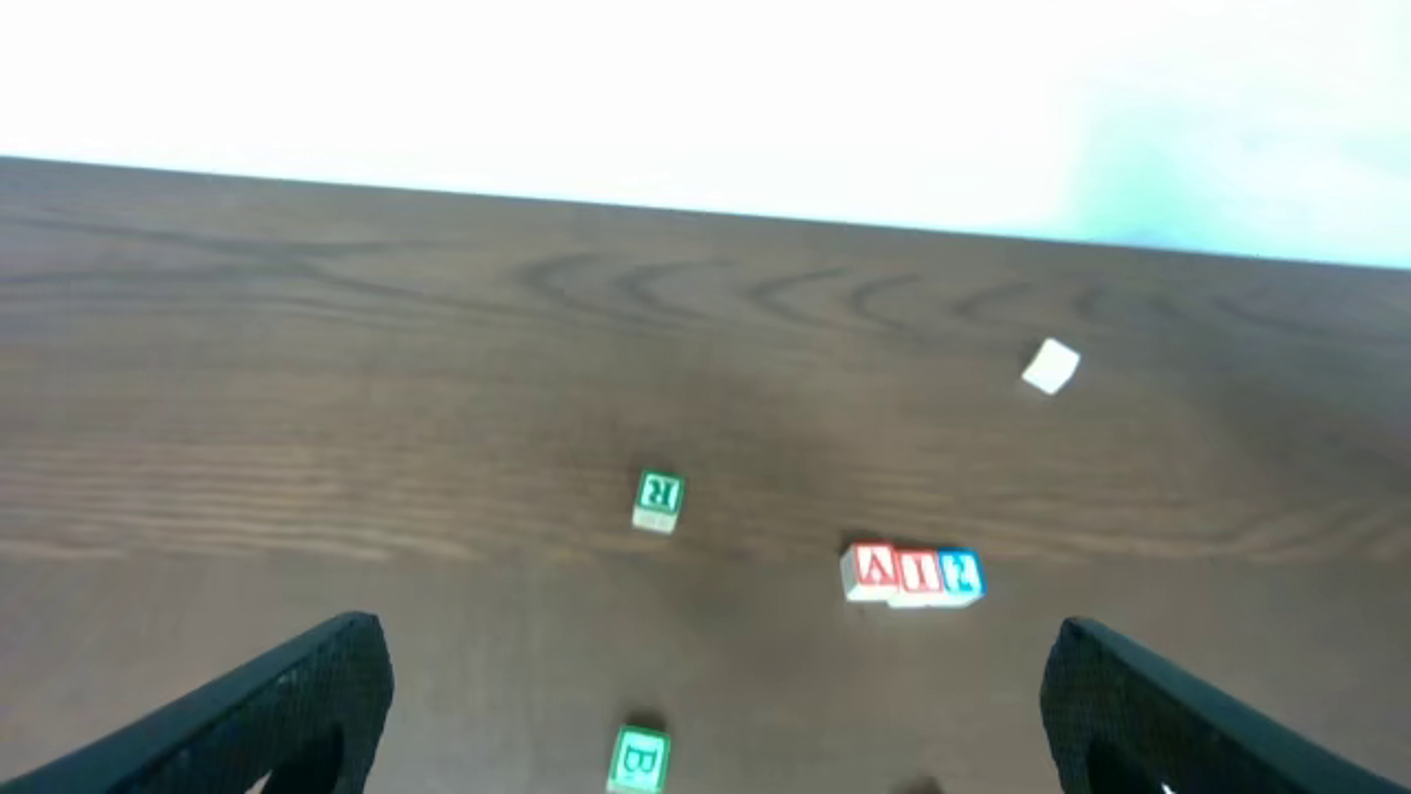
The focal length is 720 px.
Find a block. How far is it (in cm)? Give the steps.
Pixel: (664, 486)
Edges: (652, 529), (665, 475)
Size in pixels = √((665 - 652)² + (529 - 475)²) = 56 px
Real size ≈ 3.8 cm
Depth = focal length · real size / size in pixels = 720 · 3.8 / 56 = 48.9 cm
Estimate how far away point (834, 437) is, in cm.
57.3
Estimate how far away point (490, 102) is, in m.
0.606
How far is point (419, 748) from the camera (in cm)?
41.3
